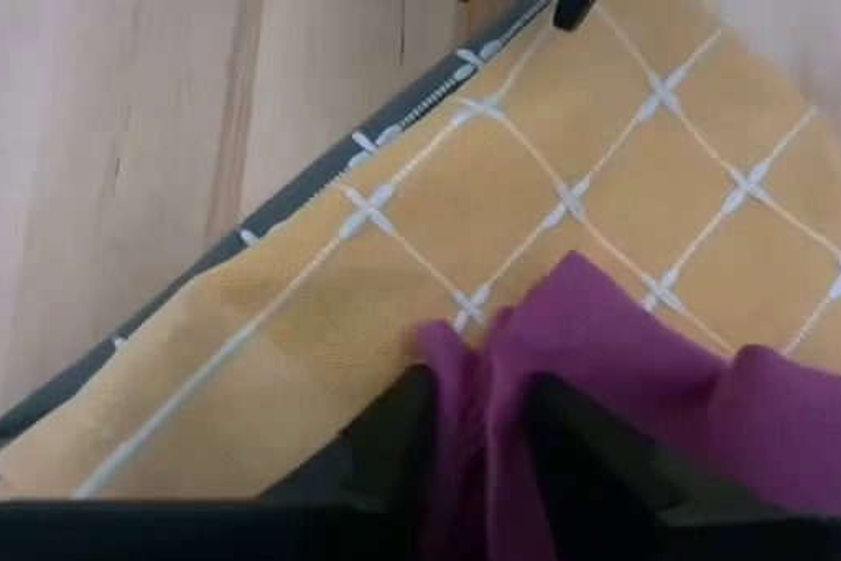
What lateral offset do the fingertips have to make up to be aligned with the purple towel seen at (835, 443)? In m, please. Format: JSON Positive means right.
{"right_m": 0.060}

